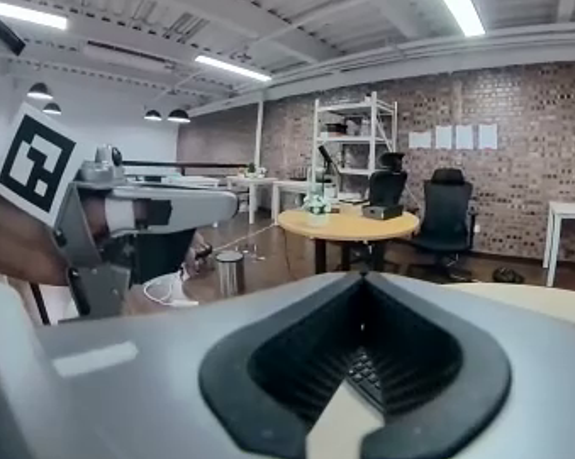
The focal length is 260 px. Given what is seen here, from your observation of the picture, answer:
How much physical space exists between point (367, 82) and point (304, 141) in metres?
1.53

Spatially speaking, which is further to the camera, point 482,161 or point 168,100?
point 168,100

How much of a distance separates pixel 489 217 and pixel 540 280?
2.986 ft

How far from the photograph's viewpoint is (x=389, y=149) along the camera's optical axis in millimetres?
2980

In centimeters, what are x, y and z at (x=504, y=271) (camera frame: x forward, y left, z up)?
(198.1, -202.5, -56.5)

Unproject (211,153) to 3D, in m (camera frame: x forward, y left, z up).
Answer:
(6.060, 1.872, 1.719)

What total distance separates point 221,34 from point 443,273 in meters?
4.27

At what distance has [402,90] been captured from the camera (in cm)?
278.1

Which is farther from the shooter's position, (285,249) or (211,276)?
(285,249)

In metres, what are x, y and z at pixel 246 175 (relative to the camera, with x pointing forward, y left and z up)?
(4.455, 0.718, 0.902)

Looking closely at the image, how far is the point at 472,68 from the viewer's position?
199.0 cm

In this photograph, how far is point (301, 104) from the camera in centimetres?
416.8

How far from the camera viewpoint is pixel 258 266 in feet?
9.29

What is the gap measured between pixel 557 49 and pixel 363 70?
259.5cm

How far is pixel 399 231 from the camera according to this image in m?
1.42

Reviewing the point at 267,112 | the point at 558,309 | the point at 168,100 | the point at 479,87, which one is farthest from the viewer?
the point at 168,100

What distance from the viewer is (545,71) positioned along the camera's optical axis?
1.42 meters

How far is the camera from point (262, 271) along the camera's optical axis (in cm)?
272.6

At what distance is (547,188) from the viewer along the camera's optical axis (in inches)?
70.56

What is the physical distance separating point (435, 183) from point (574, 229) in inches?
65.74

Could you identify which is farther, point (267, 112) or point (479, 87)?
point (267, 112)

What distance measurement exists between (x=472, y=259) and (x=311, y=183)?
2371 mm

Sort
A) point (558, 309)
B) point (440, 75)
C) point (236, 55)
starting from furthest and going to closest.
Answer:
point (236, 55), point (440, 75), point (558, 309)
